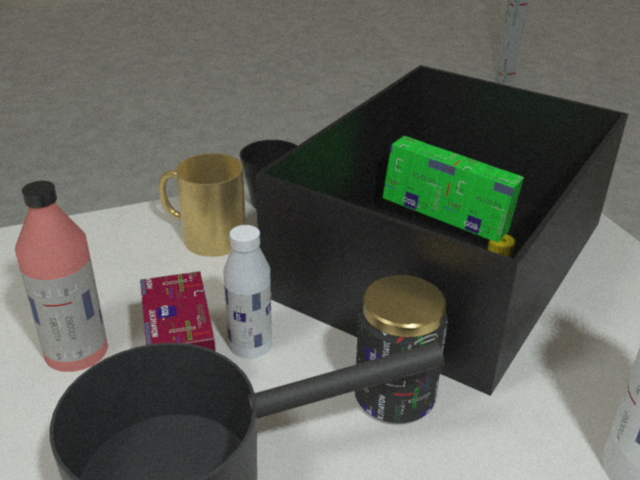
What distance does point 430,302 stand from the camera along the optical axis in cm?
68.1

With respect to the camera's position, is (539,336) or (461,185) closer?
(539,336)

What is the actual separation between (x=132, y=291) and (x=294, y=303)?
0.666 feet

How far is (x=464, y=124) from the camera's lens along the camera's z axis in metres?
1.07

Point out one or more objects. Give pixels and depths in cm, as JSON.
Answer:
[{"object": "gear", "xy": [503, 246], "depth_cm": 94.8}, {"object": "mug", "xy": [208, 201], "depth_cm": 91.0}, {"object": "bottle", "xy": [59, 283], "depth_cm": 71.5}, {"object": "box", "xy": [451, 188], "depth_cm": 95.5}]

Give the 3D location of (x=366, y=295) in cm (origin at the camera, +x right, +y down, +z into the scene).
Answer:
(4.4, 5.3, 68.8)

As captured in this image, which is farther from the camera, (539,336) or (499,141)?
(499,141)

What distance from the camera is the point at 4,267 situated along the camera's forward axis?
93.3 centimetres

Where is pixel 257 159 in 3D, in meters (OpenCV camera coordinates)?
(-0.092, -0.118, 1.070)

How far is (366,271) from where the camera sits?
30.49 inches

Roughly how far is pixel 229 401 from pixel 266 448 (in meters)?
0.06

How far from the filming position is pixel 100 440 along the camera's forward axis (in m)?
0.69

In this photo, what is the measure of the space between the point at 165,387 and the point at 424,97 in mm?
607

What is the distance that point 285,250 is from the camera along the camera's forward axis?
83.0cm

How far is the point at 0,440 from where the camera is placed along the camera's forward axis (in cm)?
70.2

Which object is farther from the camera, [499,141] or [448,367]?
[499,141]

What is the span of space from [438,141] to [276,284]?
0.40 meters

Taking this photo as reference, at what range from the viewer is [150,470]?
67.1cm
